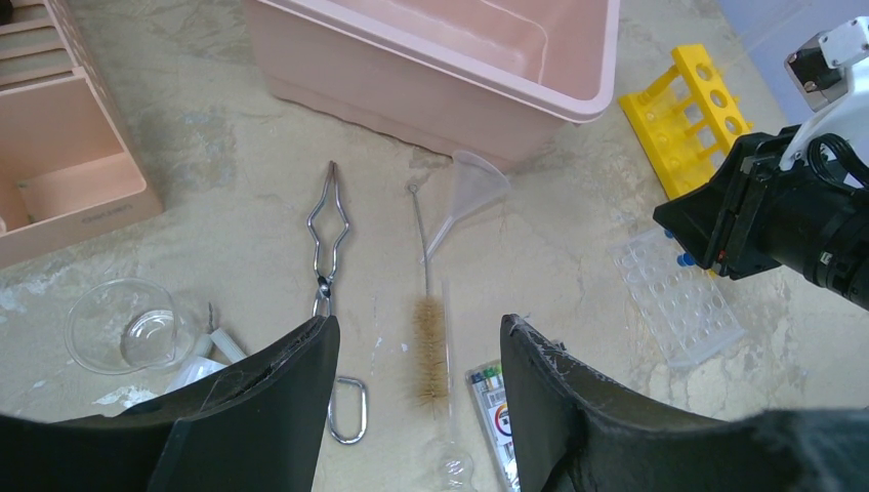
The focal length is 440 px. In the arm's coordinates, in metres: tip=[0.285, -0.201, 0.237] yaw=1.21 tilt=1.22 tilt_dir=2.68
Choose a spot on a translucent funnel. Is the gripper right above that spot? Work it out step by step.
Translucent funnel: at (481, 185)
Going straight down, the gripper lands at: (354, 382)
Gap right in the picture: about 0.107 m
Gap up in the picture: about 0.187 m
Picture right, in the arm's axes = (cos(yaw), sin(yaw)) = (cos(1.21), sin(1.21)) = (0.353, 0.936)
Picture up, in the arm's axes = (-sin(yaw), cos(yaw)) = (-0.936, 0.353)
Move = gap right * picture right + gap up * picture up = 0.107 * (0.353, 0.936) + 0.187 * (-0.936, 0.353) = (-0.137, 0.166) m
New position = tip + move = (0.285, -0.201) + (-0.137, 0.166) = (0.148, -0.035) m
Length of the move = sqrt((-0.137)^2 + 0.166^2) = 0.215 m
Lined up (within 0.02 m)? 0.215 >= 0.02, so no
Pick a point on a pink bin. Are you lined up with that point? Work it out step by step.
Pink bin: at (457, 74)
Going straight down, the gripper lands at: (354, 382)
Gap right in the picture: about 0.041 m
Gap up in the picture: about 0.189 m
Picture right, in the arm's axes = (cos(yaw), sin(yaw)) = (cos(1.21), sin(1.21)) = (0.353, 0.936)
Picture up, in the arm's axes = (-sin(yaw), cos(yaw)) = (-0.936, 0.353)
Move = gap right * picture right + gap up * picture up = 0.041 * (0.353, 0.936) + 0.189 * (-0.936, 0.353) = (-0.162, 0.105) m
New position = tip + move = (0.285, -0.201) + (-0.162, 0.105) = (0.123, -0.096) m
Length of the move = sqrt((-0.162)^2 + 0.105^2) = 0.193 m
Lined up (within 0.02 m)? 0.193 >= 0.02, so no
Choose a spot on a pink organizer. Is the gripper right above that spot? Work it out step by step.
Pink organizer: at (77, 194)
Going straight down, the gripper lands at: (354, 382)
Gap right in the picture: about -0.220 m
Gap up in the picture: about 0.131 m
Picture right, in the arm's axes = (cos(yaw), sin(yaw)) = (cos(1.21), sin(1.21)) = (0.353, 0.936)
Picture up, in the arm's axes = (-sin(yaw), cos(yaw)) = (-0.936, 0.353)
Move = gap right * picture right + gap up * picture up = -0.220 * (0.353, 0.936) + 0.131 * (-0.936, 0.353) = (-0.200, -0.160) m
New position = tip + move = (0.285, -0.201) + (-0.200, -0.160) = (0.085, -0.361) m
Length of the move = sqrt((-0.200)^2 + (-0.160)^2) = 0.256 m
Lined up (within 0.02 m)? 0.256 >= 0.02, so no
